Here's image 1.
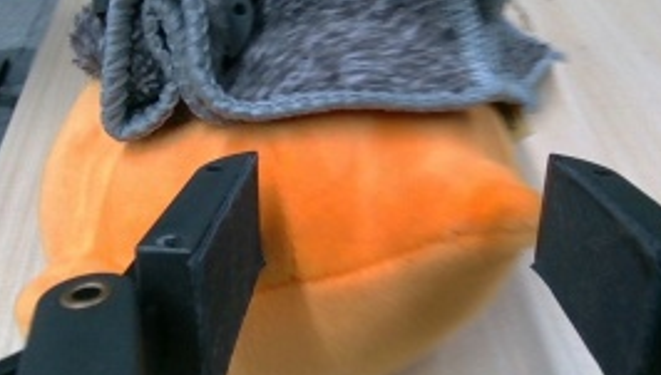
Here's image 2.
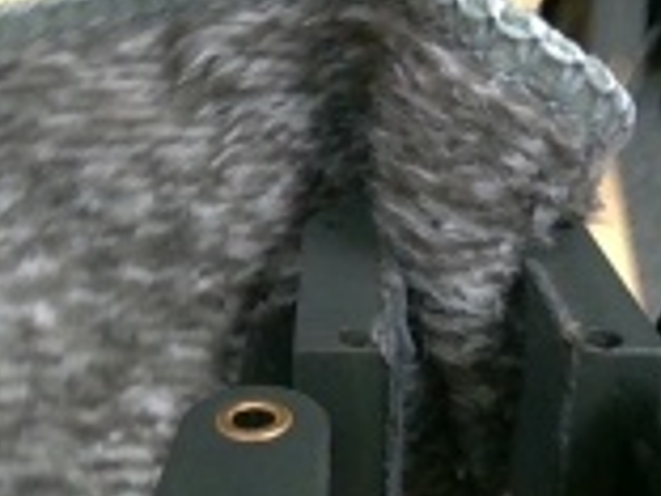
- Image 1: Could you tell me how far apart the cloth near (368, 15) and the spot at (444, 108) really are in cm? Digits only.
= 2.9
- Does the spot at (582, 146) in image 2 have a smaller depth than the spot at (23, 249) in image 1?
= yes
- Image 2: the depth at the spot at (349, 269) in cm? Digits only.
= 9.0
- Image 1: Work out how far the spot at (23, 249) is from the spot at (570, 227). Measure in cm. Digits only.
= 19.4
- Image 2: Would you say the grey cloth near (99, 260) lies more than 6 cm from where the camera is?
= yes
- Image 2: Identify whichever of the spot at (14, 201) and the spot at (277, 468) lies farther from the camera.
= spot at (14, 201)
